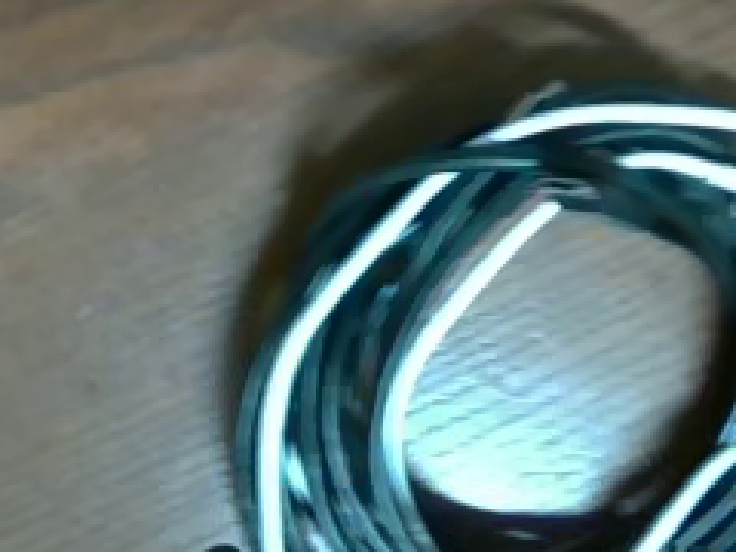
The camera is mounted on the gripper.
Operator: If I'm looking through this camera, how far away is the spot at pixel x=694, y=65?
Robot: 0.219 metres
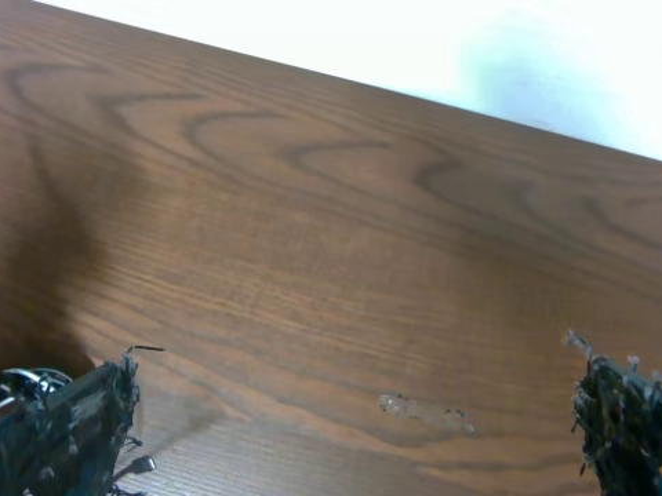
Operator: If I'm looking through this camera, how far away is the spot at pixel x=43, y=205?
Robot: 0.435 metres
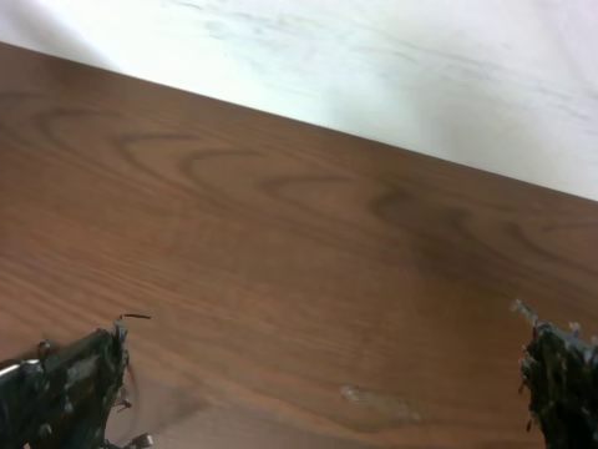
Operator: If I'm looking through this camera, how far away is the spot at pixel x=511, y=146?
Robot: 0.464 metres
